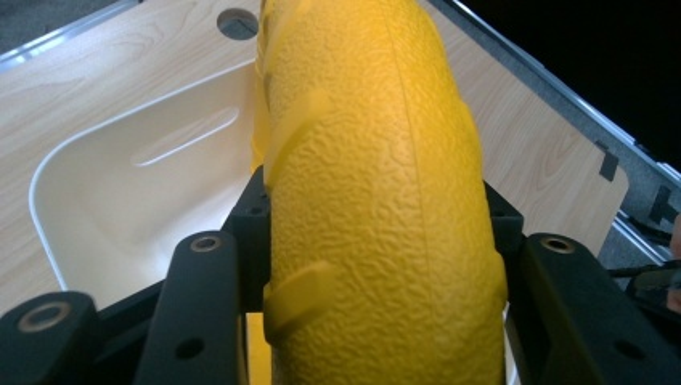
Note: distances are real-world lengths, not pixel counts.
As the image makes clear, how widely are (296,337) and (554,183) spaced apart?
48.6 cm

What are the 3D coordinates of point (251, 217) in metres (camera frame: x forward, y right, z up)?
(0.082, -0.021, -0.006)

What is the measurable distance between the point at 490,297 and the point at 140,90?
15.76 inches

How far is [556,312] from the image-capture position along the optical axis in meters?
0.060

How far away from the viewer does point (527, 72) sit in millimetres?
1426

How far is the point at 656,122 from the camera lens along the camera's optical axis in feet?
4.158

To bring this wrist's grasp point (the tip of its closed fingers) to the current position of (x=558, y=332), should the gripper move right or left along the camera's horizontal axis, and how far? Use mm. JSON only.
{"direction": "right", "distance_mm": 32}

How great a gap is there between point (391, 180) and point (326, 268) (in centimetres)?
2.0

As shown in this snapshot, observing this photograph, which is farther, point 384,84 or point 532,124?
point 532,124

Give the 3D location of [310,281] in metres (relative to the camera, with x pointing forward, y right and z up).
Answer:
(0.064, -0.005, -0.016)

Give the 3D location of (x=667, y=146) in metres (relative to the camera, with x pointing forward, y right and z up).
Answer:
(1.329, 1.254, 0.177)

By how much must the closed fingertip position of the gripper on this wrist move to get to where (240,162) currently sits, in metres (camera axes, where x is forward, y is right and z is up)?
(0.219, -0.099, 0.024)

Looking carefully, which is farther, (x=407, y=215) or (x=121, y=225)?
(x=121, y=225)

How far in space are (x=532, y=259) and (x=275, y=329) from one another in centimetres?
5.5

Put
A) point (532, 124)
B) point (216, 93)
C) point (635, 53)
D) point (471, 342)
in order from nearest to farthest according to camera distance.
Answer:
1. point (471, 342)
2. point (216, 93)
3. point (532, 124)
4. point (635, 53)

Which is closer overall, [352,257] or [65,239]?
[352,257]

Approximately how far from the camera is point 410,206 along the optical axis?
0.061m

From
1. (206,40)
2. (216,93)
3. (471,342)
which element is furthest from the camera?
(206,40)

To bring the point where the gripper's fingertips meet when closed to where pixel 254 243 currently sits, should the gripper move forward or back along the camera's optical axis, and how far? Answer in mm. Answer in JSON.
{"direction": "back", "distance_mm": 26}

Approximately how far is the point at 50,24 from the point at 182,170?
3.837 feet

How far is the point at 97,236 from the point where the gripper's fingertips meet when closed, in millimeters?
215

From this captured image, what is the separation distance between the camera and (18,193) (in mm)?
302

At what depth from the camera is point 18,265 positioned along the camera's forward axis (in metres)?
0.284

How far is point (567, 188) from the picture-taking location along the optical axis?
45.6 centimetres

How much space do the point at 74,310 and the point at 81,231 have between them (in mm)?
186

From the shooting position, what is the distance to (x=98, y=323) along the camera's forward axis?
0.209 feet

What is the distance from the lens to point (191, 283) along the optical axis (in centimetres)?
6.4
